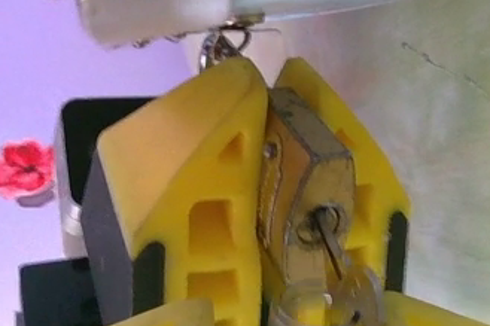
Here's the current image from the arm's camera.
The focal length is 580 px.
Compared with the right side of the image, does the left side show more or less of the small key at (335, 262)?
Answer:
less
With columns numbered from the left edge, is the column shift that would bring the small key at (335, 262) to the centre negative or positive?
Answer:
negative
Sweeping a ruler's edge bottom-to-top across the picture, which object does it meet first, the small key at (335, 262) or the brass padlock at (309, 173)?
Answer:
the small key
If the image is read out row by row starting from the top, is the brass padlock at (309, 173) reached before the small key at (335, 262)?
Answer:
yes
